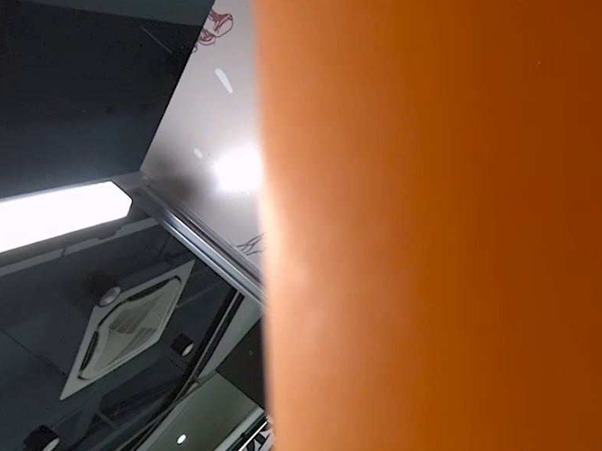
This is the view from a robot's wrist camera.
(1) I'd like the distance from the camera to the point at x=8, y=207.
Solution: 29.6 inches.
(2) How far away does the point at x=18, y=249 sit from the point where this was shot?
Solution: 28.8 inches.
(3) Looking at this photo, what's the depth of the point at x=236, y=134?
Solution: 34.6 inches.
